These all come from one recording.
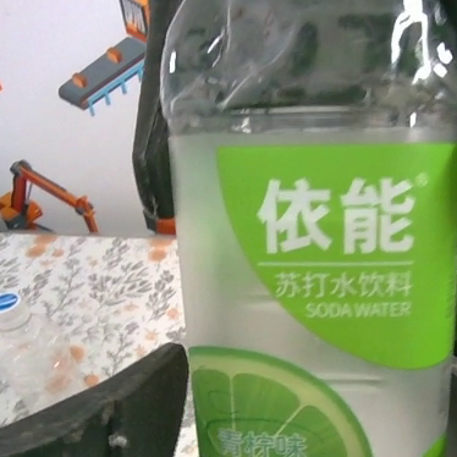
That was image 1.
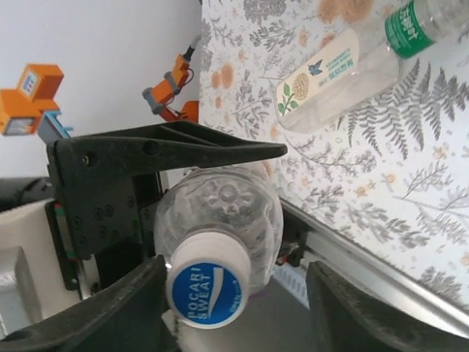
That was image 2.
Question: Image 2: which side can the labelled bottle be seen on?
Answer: Right.

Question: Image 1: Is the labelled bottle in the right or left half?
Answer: Right.

